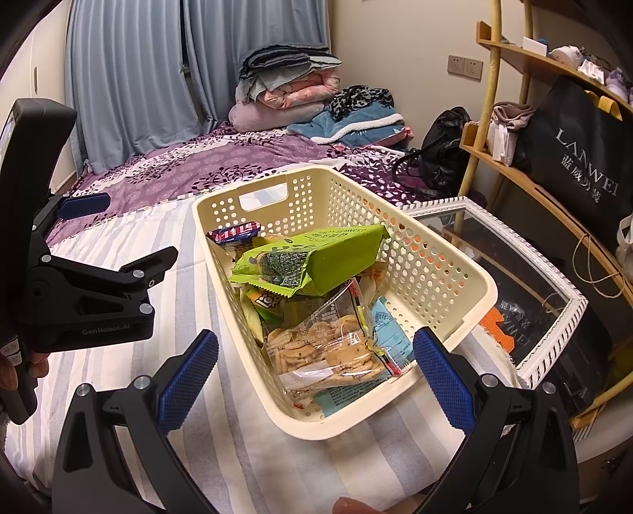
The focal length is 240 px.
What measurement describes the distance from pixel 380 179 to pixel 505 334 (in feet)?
2.063

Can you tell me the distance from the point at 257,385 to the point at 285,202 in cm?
26.6

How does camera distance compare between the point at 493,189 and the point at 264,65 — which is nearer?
the point at 493,189

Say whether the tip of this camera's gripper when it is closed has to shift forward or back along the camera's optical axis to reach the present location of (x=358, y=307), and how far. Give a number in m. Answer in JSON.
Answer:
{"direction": "forward", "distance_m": 0.039}

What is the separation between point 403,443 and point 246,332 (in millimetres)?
166

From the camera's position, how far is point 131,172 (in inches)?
37.66

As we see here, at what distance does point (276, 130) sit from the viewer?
1212 millimetres

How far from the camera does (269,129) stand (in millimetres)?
1238

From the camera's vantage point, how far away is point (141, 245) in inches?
15.38

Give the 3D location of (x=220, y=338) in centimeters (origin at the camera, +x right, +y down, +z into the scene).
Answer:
(-10.5, 8.5, 24.3)

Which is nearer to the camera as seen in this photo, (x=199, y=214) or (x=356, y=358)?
(x=356, y=358)

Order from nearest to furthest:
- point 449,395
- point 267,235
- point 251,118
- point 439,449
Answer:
1. point 449,395
2. point 439,449
3. point 267,235
4. point 251,118

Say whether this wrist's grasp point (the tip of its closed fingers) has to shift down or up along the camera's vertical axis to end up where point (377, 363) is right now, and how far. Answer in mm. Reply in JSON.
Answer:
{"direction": "down", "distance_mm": 34}

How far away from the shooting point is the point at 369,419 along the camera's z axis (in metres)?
0.179

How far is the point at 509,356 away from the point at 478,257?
0.738ft

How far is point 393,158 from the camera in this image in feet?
3.019

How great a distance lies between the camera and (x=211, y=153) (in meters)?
1.017

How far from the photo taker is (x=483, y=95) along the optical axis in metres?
0.573

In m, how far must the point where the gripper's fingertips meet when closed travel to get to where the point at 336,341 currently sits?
0.045

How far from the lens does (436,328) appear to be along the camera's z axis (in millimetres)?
230

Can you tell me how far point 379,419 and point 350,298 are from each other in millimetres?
120

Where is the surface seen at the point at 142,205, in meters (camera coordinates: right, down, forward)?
(-0.614, -0.194, 0.686)

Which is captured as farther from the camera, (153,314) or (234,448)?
(234,448)

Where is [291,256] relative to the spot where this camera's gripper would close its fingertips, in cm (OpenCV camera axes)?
(-1.8, -4.0, 3.9)

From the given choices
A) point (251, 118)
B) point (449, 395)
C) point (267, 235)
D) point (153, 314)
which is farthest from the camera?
point (251, 118)

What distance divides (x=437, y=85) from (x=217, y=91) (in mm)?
1286

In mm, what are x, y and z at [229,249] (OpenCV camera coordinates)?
(-86, -11, 234)
